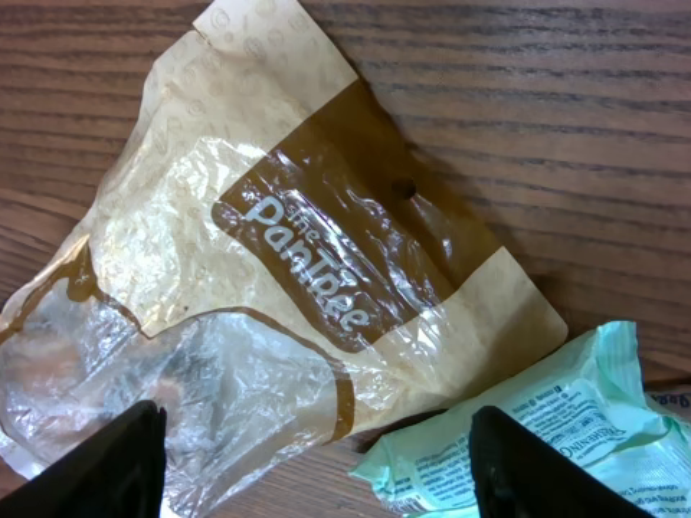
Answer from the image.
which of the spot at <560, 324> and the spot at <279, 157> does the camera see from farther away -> spot at <560, 324>
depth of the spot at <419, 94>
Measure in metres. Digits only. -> 0.144
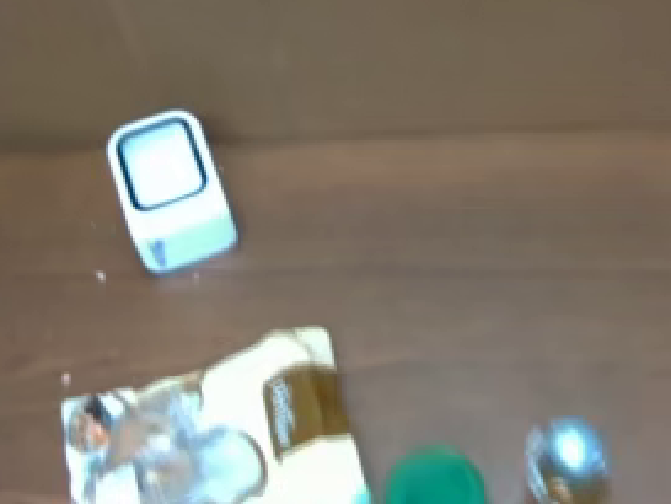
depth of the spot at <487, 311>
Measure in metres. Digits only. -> 0.685
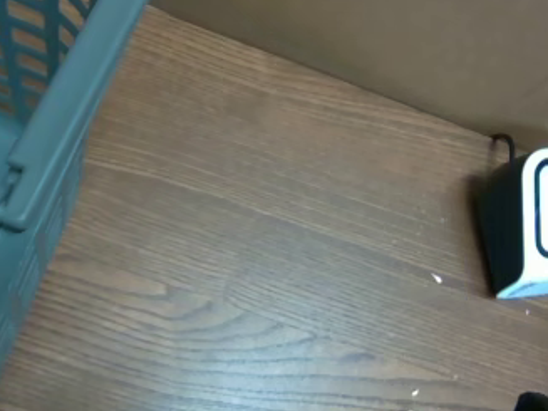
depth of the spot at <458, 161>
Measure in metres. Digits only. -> 0.570
